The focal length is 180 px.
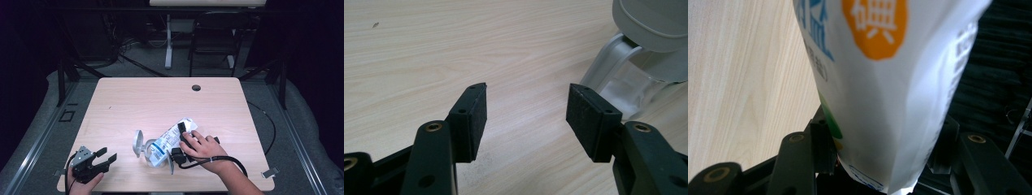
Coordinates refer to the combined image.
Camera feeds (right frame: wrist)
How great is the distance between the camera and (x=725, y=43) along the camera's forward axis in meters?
0.15

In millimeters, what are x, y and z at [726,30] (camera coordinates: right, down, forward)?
(-113, -57, 148)

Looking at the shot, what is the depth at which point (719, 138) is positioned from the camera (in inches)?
6.97

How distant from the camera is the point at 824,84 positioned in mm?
61

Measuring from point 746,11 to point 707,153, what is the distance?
0.14 meters

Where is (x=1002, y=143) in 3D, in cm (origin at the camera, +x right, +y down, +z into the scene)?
(119.3, 38.3, 145.4)

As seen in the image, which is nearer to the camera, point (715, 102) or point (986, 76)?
point (715, 102)

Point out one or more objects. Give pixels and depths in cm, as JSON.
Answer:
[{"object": "bag", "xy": [883, 81], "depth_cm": 4.8}]

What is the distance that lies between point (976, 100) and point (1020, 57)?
0.54m

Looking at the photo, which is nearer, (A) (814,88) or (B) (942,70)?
(B) (942,70)

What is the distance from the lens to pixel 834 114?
6.7 cm

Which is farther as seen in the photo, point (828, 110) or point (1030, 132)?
point (1030, 132)

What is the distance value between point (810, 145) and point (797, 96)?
0.24 m

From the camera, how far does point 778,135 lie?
276mm

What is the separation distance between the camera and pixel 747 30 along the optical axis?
16.7 centimetres

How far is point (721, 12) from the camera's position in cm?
14.0

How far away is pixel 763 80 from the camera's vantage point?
0.21 m

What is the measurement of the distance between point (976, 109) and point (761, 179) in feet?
5.78
